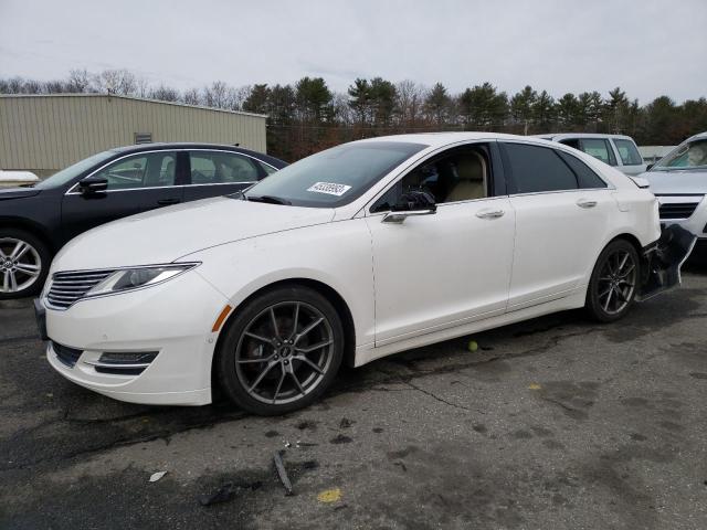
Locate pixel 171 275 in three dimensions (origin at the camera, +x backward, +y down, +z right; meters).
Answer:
(-2.86, 0.05, -0.91)

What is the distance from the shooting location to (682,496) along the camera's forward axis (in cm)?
246

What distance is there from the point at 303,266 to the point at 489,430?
4.37 feet

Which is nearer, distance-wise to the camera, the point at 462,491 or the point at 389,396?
the point at 462,491

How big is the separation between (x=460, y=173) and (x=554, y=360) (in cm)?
151

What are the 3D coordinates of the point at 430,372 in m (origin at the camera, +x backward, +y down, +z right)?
(-3.87, 0.73, 0.52)

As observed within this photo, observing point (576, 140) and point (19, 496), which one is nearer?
point (19, 496)

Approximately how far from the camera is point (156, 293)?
111 inches

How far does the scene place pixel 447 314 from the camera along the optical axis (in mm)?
3773

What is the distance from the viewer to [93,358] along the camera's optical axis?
115 inches

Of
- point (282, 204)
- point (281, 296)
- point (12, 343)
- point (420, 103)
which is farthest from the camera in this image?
point (420, 103)

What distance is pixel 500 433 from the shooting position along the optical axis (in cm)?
302

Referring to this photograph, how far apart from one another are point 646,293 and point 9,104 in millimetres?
28838

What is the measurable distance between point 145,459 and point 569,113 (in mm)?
77858

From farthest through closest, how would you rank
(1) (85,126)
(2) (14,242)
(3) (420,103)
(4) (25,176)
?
(3) (420,103)
(1) (85,126)
(4) (25,176)
(2) (14,242)

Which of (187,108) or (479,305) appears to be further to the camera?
(187,108)

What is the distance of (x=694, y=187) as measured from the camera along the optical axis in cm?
671

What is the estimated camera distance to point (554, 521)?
2293 millimetres

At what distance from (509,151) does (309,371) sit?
2245 mm

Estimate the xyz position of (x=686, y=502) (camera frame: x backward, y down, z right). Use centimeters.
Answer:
(-242, 101, 141)

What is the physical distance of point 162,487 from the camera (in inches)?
99.5

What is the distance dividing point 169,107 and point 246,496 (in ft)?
93.1

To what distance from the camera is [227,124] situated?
100ft
